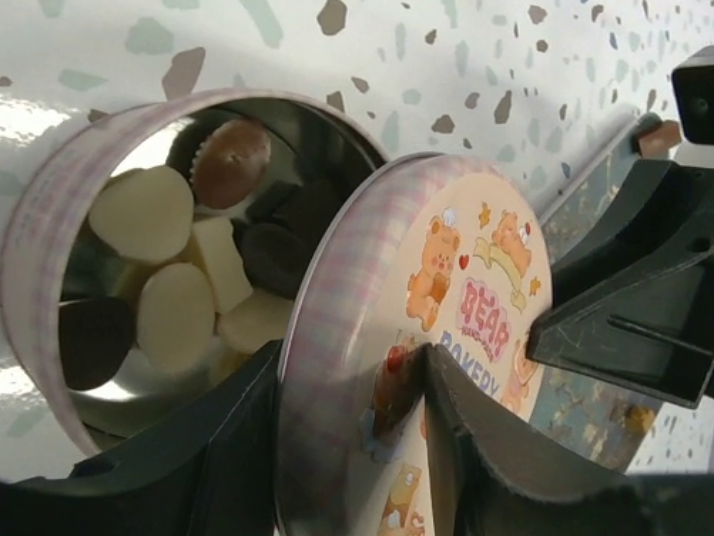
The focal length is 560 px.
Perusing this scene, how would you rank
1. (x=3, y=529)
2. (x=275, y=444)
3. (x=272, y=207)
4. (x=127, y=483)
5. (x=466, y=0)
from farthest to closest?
(x=466, y=0)
(x=272, y=207)
(x=275, y=444)
(x=127, y=483)
(x=3, y=529)

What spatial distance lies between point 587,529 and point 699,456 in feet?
2.900

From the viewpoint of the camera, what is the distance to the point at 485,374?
176 millimetres

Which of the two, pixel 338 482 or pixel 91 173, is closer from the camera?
pixel 338 482

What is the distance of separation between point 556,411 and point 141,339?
1.134 feet

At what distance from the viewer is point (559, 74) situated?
382mm

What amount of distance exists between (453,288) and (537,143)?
26.2 cm

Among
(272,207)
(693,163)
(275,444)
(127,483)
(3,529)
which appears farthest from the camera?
(693,163)

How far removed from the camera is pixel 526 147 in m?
0.369

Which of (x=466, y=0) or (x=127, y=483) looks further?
(x=466, y=0)

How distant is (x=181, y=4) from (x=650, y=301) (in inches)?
8.40

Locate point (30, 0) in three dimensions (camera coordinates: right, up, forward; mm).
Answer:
(-104, 85, 180)

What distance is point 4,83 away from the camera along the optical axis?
0.178 metres

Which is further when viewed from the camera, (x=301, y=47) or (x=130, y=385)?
(x=301, y=47)

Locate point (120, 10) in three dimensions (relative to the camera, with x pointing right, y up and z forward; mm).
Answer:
(-83, 90, 196)

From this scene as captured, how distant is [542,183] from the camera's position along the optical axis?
38.7cm

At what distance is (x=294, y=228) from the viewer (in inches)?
8.97

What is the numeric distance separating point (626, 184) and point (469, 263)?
0.144m

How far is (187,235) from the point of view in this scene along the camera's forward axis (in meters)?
0.195

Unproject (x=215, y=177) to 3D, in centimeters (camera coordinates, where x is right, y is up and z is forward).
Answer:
(-5.1, 3.3, 20.5)

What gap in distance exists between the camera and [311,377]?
11.7 cm

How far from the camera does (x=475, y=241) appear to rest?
0.516 ft

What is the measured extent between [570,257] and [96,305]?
0.185 m
